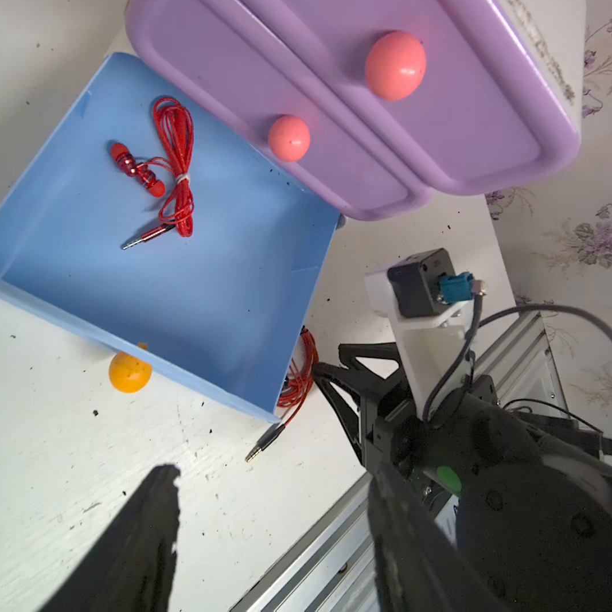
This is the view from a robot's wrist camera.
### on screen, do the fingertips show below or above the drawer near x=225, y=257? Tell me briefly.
In the picture, the fingertips are below the drawer near x=225, y=257.

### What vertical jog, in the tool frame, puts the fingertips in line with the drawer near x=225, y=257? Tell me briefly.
The gripper should go 5.2 cm down.

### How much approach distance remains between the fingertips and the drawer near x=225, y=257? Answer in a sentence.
The drawer near x=225, y=257 lies ahead of the gripper tips, along the gripper axis, by 22.5 cm.

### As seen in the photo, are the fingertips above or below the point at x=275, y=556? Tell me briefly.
The fingertips appear above the point at x=275, y=556 in the photo.

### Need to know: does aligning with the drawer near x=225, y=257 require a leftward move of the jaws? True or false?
True

